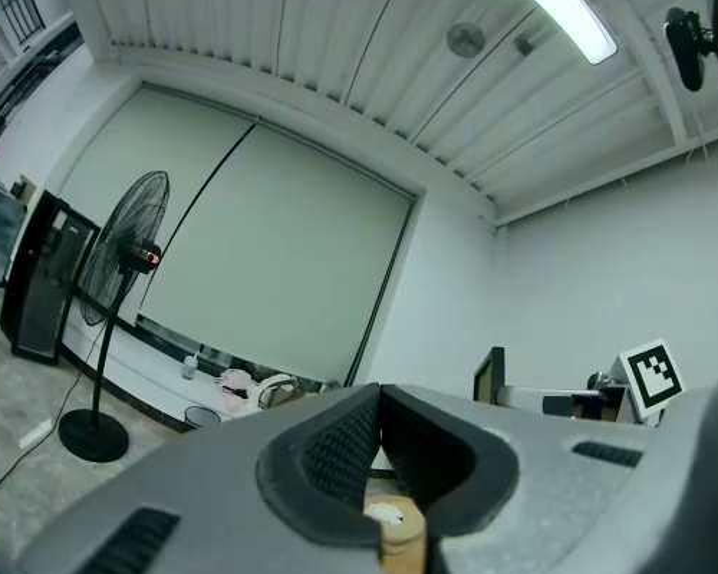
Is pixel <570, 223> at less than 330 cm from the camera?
Yes

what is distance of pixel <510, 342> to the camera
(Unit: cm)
155.1 cm

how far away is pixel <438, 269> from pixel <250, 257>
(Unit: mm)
1529 mm

